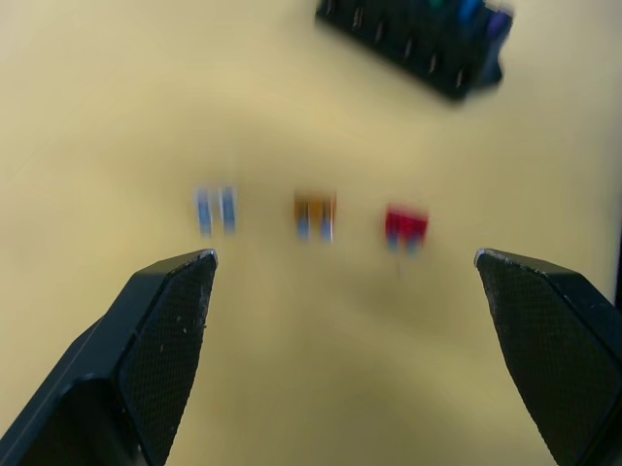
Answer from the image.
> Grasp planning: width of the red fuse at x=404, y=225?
About 18 millimetres.
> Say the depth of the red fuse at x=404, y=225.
Around 179 millimetres.
